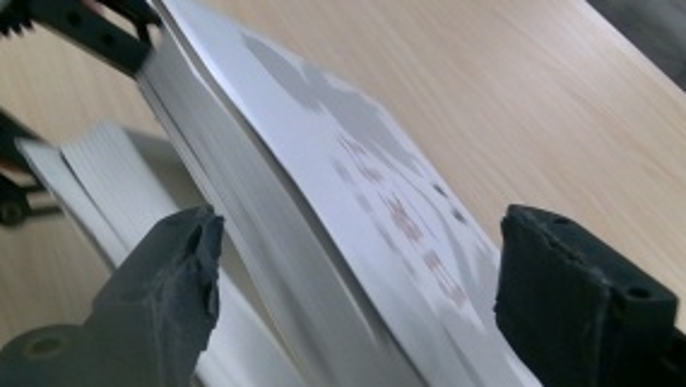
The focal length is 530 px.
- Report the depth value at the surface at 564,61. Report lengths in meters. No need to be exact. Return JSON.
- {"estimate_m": 0.46}
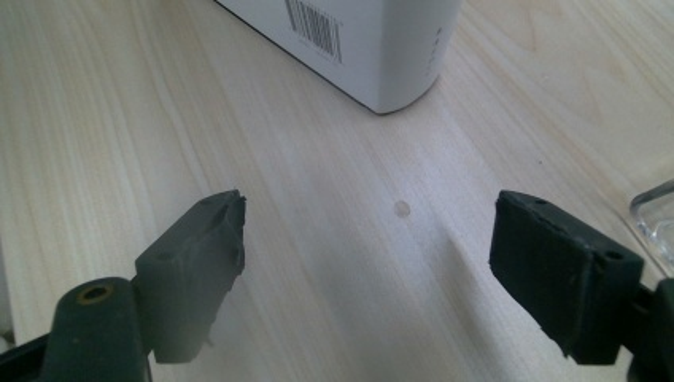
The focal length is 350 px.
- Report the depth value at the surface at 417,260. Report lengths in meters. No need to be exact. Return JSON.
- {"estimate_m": 0.13}
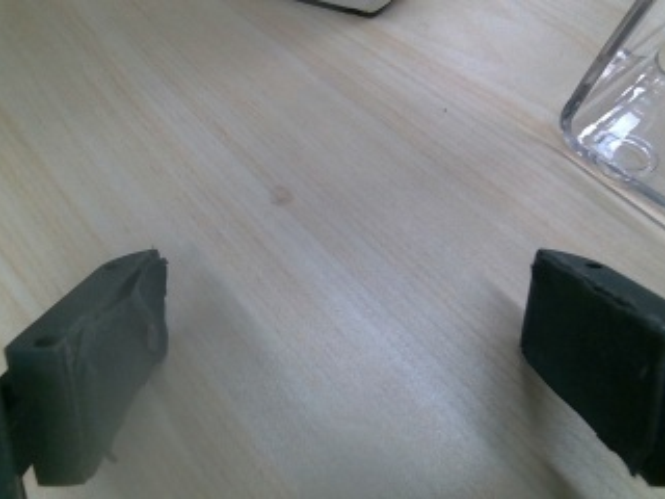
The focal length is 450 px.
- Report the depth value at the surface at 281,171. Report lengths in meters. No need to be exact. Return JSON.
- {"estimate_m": 0.12}
